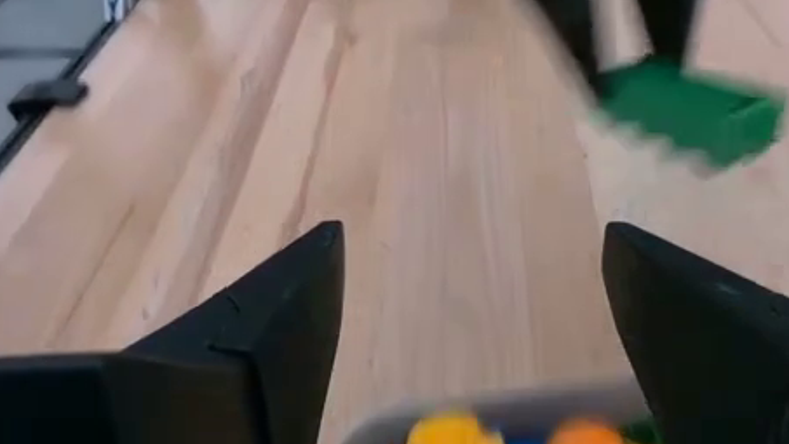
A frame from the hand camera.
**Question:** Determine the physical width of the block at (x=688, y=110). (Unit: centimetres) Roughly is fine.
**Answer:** Close to 3 cm.

